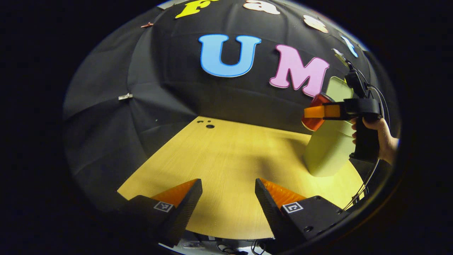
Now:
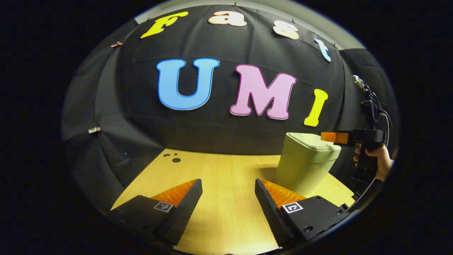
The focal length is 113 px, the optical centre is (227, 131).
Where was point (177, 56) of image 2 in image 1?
[219, 32]
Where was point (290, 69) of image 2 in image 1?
[323, 56]
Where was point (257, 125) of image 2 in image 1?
[293, 100]
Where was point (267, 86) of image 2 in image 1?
[304, 66]
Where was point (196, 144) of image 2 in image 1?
[233, 113]
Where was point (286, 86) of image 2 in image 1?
[320, 69]
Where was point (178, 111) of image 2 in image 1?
[220, 77]
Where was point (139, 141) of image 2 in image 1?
[173, 107]
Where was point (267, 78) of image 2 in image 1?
[304, 59]
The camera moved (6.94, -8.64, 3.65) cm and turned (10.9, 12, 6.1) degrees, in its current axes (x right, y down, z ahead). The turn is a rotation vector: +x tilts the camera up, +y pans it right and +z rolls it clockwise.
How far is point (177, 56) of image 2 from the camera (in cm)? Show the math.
Same point in image 1: (219, 32)
Lens distortion: too large to triangulate
Estimated depth ≈ 43.7 cm
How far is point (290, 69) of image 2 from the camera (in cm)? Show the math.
Same point in image 1: (323, 56)
Lens distortion: too large to triangulate
Estimated depth ≈ 48.8 cm
